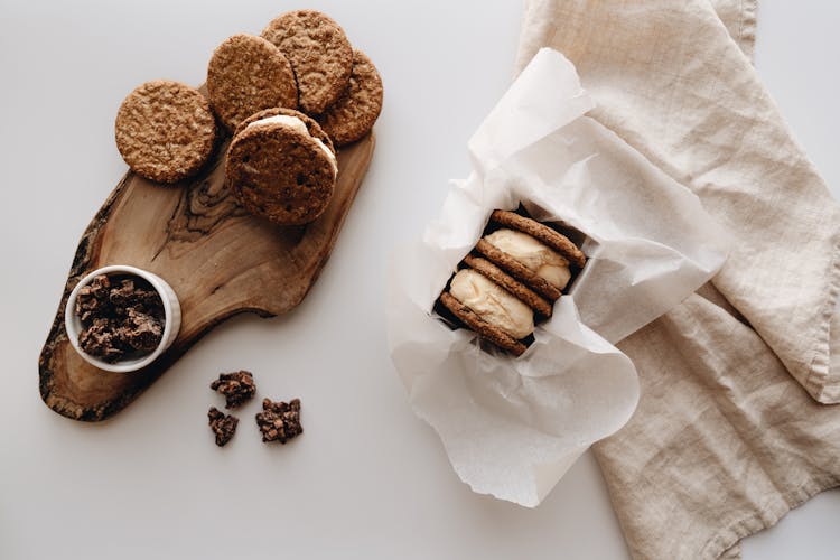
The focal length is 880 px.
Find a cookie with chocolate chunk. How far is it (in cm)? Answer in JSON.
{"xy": [282, 168], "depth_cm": 55.1}
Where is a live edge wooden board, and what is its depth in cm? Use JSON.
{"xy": [193, 269], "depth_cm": 59.0}
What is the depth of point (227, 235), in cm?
59.0
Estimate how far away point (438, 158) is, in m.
0.606
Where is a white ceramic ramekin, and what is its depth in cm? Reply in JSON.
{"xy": [167, 318], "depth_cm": 55.8}
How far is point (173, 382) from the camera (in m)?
0.605
